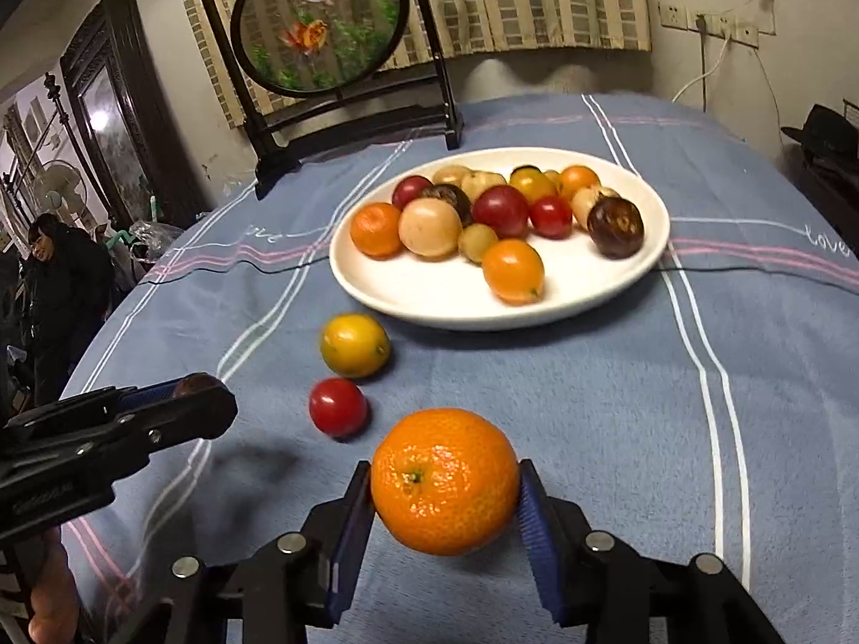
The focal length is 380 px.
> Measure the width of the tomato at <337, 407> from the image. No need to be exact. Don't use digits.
Three centimetres.
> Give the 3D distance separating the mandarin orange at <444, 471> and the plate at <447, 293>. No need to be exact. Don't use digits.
Seventeen centimetres.
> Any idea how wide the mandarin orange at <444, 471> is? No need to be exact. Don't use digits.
Four centimetres.
